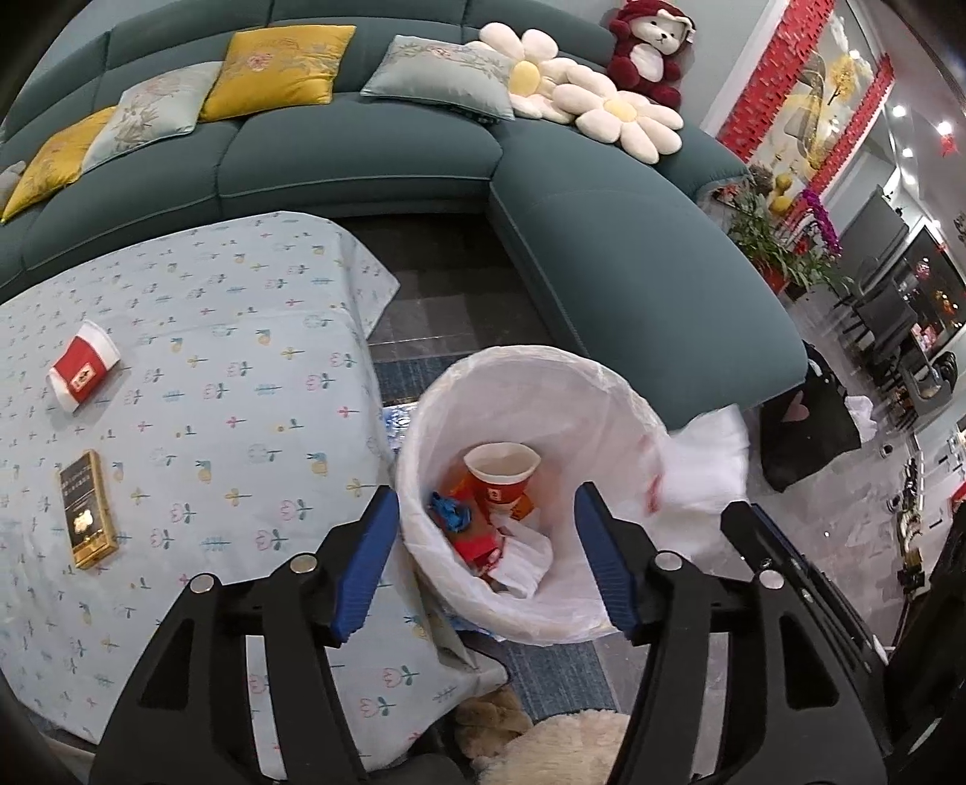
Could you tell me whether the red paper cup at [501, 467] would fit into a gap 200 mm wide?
yes

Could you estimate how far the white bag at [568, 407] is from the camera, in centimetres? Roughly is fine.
The camera is 38 cm from the white bag at [568, 407].

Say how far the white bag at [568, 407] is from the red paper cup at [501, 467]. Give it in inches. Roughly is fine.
Best guess: 5 in.

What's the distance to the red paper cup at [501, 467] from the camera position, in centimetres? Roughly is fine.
Its depth is about 44 cm.

